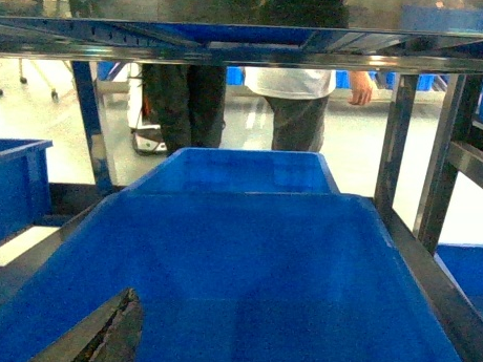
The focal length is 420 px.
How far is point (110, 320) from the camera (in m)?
0.08
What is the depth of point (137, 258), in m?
0.56
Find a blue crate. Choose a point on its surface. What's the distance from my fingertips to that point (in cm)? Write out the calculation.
Where the fingertips would meet: at (308, 311), depth ≈ 10.1 cm
Blue crate: at (217, 170), depth ≈ 100.6 cm
Ahead = object depth - fingertip depth = 100.6 - 10.1 = 90.5 cm
Right of the fingertips ≈ -13.6 cm
Down from the fingertips ≈ -13.1 cm
Straight-line distance = sqrt(ahead^2 + right^2 + down^2) = sqrt(90.5^2 + (-13.6)^2 + (-13.1)^2) = 92.4 cm
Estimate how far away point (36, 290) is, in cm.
34.7
